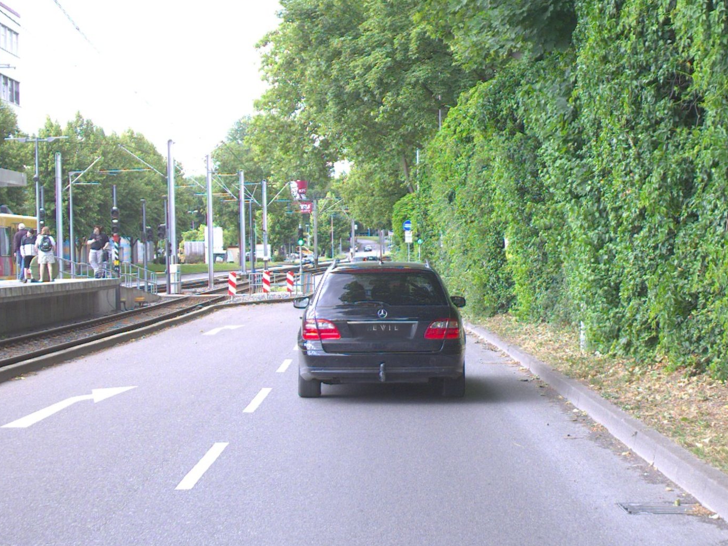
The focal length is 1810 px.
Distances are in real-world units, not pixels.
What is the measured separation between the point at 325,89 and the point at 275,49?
15.5 m

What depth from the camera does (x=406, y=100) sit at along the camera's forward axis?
6233 cm

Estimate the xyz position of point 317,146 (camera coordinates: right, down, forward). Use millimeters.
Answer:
(-1831, -4942, 71075)

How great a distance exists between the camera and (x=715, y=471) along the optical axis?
38.5 feet

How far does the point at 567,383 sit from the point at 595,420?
12.9ft

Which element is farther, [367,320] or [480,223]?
[480,223]

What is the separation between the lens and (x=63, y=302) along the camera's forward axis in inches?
1866

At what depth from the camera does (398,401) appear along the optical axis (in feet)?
62.6

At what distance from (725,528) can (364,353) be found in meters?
8.12

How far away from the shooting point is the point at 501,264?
129ft

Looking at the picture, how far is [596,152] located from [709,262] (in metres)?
5.52

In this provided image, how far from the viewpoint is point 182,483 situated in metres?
12.4

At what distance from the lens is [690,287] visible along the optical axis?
17.8 meters

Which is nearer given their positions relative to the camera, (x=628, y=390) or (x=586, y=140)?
(x=628, y=390)

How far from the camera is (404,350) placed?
18.2m

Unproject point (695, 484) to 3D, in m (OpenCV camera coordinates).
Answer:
(2.18, 1.38, 11.87)

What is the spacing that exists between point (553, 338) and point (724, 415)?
14340 millimetres

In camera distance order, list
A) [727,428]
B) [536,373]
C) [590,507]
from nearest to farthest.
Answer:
[590,507]
[727,428]
[536,373]

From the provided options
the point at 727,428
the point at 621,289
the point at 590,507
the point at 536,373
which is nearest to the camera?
the point at 590,507

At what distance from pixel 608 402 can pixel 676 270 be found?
2.14 metres

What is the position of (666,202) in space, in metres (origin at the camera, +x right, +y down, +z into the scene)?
(2.97, -0.69, 17.68)

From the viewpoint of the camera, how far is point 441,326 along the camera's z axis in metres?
18.1

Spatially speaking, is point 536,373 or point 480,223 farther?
point 480,223
